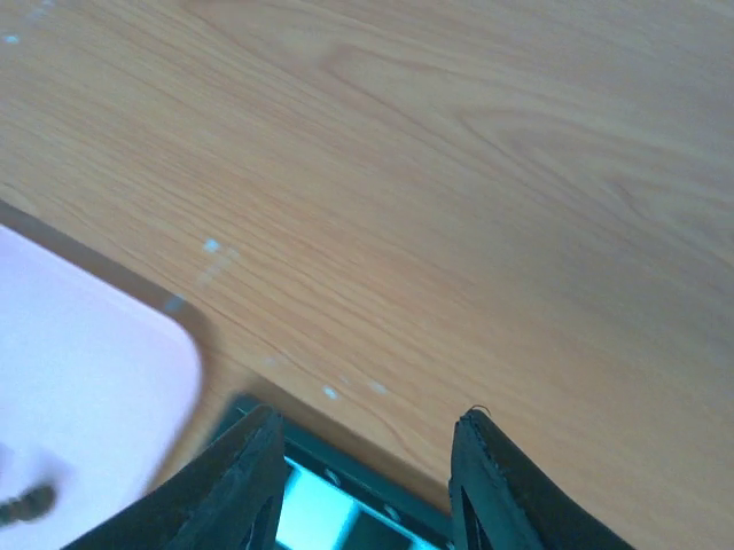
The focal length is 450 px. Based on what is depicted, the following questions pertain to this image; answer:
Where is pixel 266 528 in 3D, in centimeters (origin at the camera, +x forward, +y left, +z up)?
(8.1, 1.8, -4.6)

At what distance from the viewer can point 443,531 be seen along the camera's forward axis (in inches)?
8.01

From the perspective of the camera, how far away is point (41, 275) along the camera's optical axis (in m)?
0.25

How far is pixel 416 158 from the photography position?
0.26 metres

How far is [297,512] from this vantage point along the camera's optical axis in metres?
0.21

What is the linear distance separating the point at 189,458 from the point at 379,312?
12.3 cm

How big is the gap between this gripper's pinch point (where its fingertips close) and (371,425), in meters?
0.14

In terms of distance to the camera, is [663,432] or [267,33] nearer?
[663,432]

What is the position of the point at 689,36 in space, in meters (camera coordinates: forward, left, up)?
(0.273, -0.198, 0.146)

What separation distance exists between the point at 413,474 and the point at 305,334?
90 millimetres

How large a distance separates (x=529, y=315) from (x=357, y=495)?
0.13m

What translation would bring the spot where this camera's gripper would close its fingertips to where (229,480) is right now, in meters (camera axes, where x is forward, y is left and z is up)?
(-0.035, 0.020, 0.006)

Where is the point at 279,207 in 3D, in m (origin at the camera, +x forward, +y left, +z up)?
(0.258, 0.051, 0.038)

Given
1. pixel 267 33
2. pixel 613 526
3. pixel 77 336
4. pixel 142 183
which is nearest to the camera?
pixel 613 526

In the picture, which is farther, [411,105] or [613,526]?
[411,105]

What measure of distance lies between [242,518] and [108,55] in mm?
320

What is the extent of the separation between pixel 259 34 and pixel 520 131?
175 millimetres

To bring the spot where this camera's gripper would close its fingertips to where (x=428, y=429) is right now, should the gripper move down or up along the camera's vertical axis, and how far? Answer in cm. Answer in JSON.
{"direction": "down", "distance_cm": 4.5}

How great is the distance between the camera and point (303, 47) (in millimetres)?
283

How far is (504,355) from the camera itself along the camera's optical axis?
0.770 ft

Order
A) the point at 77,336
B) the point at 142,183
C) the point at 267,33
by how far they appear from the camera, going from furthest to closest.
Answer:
the point at 267,33, the point at 142,183, the point at 77,336

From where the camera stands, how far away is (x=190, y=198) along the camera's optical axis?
26.2 centimetres

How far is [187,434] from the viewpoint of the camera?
0.756ft

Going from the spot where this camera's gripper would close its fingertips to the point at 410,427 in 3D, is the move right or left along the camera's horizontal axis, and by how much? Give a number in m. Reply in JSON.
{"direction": "right", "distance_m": 0.021}

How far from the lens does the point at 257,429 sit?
75mm

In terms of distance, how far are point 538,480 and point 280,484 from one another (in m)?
0.05
